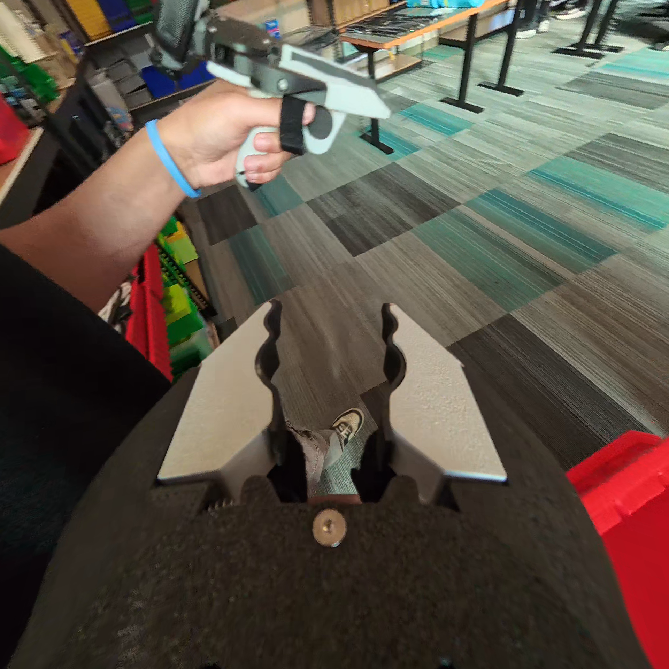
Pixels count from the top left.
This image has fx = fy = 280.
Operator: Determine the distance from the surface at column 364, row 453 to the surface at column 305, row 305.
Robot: 99.6 centimeters
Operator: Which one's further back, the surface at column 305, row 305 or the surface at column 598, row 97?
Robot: the surface at column 598, row 97
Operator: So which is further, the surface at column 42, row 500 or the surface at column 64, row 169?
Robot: the surface at column 64, row 169
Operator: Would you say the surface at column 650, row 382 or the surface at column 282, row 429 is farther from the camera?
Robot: the surface at column 650, row 382
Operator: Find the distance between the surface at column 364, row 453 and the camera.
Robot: 119.1 centimeters
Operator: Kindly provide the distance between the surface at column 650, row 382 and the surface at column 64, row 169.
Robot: 250.6 centimeters
